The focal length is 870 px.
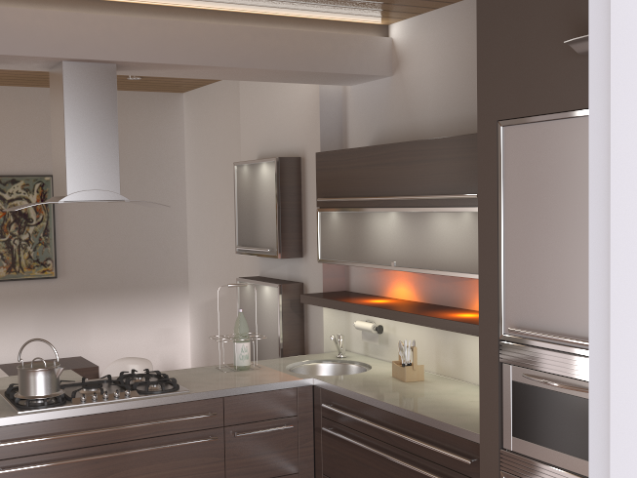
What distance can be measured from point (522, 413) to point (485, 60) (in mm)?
1229

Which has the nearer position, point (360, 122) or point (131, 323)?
point (360, 122)

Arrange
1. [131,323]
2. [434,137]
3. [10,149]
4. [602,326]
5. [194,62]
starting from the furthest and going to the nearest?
[131,323]
[10,149]
[434,137]
[194,62]
[602,326]

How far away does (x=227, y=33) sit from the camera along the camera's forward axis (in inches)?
162

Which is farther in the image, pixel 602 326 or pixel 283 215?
pixel 283 215

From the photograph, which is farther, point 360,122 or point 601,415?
point 360,122

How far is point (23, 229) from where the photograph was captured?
6.46 meters

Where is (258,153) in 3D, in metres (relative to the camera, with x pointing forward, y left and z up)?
(5.64, 0.40, 0.56)

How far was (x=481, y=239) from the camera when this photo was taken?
3.15 meters

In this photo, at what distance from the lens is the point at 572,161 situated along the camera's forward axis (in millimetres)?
2783

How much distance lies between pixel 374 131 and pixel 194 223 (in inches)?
104

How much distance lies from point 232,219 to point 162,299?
1.14 metres

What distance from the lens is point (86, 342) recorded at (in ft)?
22.1

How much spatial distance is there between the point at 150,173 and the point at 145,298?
3.37ft

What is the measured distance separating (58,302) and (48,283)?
0.17 meters

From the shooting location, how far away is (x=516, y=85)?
297 cm

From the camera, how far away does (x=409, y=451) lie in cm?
364

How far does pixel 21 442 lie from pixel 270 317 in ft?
6.45

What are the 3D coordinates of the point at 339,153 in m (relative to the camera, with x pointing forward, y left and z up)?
(4.48, -0.11, 0.44)

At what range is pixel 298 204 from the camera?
5.15 meters

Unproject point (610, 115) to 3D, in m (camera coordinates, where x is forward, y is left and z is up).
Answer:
(0.56, -0.18, 0.08)

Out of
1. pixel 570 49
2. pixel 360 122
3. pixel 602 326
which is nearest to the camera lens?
pixel 602 326

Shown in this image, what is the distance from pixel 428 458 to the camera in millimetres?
3523
